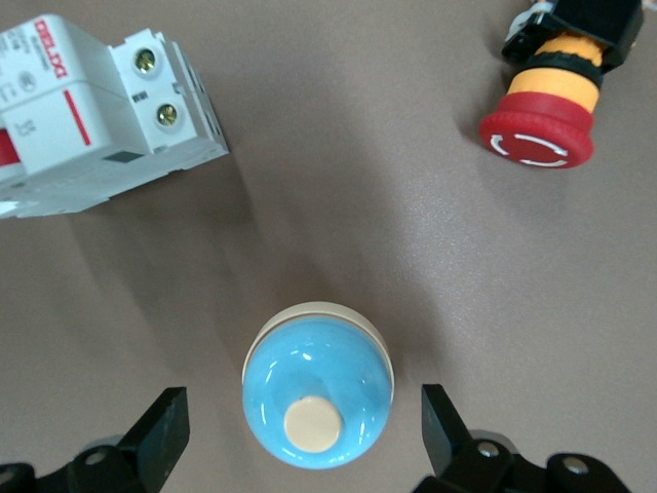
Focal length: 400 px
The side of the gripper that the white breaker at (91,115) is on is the left.
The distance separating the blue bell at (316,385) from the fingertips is 3.0 cm.
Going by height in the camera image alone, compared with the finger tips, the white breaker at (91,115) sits higher.
